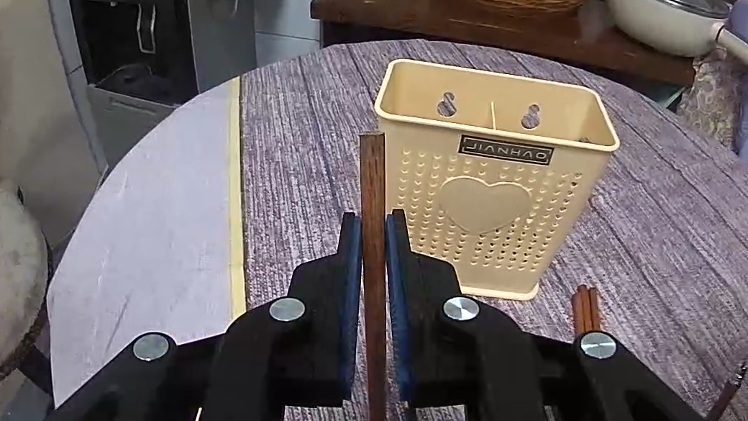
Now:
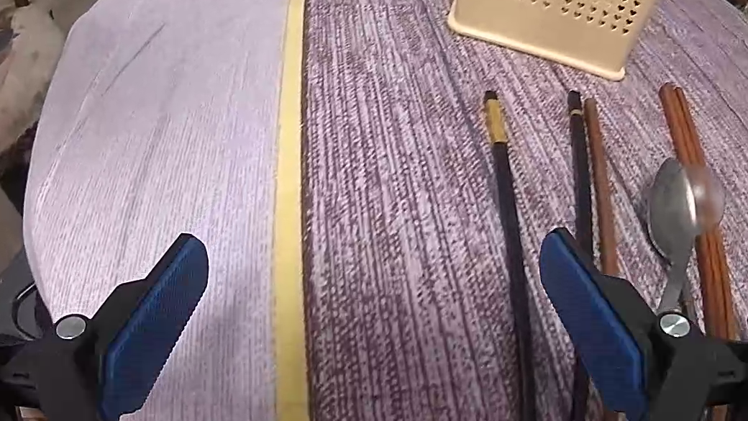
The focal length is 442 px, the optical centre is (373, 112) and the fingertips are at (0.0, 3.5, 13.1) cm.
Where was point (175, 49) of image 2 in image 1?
[143, 327]
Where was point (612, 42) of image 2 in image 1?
[521, 276]
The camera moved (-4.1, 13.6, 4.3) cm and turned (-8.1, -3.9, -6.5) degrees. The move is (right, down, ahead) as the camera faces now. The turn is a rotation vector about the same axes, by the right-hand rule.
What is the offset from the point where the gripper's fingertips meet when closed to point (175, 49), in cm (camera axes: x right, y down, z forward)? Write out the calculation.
Match in image 1: (143, 327)
Lens distortion: too large to triangulate
Estimated depth ≈ 24.8 cm
Right of the camera ≈ -12.1 cm
Down from the camera ≈ -3.8 cm
From the fingertips = (right, down, depth) - fingertips = (-12.1, -3.8, 24.8) - (0.0, 3.5, 13.1) = (-12.1, -7.3, 11.7) cm
Between the fingers? no
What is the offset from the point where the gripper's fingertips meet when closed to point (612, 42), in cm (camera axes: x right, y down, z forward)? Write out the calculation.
Match in image 1: (521, 276)
Lens distortion: too large to triangulate
Estimated depth ≈ 25.9 cm
Right of the camera ≈ 15.7 cm
Down from the camera ≈ -4.6 cm
From the fingertips = (right, down, depth) - fingertips = (15.7, -4.6, 25.9) - (0.0, 3.5, 13.1) = (15.7, -8.1, 12.8) cm
Between the fingers? no
